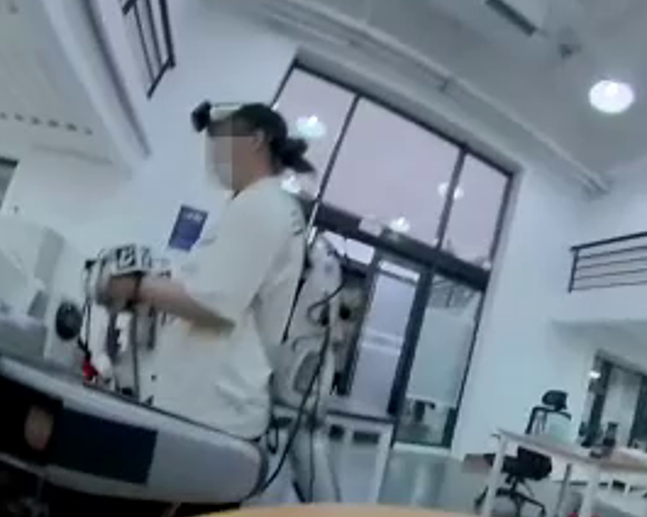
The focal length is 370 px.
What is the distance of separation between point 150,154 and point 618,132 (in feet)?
19.445

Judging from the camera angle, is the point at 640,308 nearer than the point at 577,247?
Yes

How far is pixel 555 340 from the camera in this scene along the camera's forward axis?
454.1 centimetres

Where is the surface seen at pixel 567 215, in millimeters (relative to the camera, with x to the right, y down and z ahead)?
(3606, -876, 4973)

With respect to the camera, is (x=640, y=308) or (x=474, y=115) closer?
(x=640, y=308)

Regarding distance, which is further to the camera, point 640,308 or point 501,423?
point 501,423

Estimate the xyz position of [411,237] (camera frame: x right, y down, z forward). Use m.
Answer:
(1.140, -0.305, 4.962)

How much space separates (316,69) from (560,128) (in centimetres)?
349.0

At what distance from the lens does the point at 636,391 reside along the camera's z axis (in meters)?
4.633

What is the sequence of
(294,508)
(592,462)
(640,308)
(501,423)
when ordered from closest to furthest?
(294,508) < (592,462) < (640,308) < (501,423)

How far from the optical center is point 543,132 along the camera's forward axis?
479.9 centimetres

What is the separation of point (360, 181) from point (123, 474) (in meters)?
5.034

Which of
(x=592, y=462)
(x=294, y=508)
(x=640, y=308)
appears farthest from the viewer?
(x=640, y=308)

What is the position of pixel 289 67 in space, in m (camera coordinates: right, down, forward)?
(-0.515, -2.382, 4.831)

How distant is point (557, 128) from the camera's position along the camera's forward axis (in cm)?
484.4

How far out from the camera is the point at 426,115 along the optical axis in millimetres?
5133

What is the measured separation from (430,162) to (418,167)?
0.210 meters

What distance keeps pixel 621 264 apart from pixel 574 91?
249.9 cm

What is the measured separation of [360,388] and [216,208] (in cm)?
270.8

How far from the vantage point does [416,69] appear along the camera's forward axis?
4768 mm

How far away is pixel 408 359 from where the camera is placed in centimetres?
466.8

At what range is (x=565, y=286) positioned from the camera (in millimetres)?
4730

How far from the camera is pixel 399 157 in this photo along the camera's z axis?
5163 mm
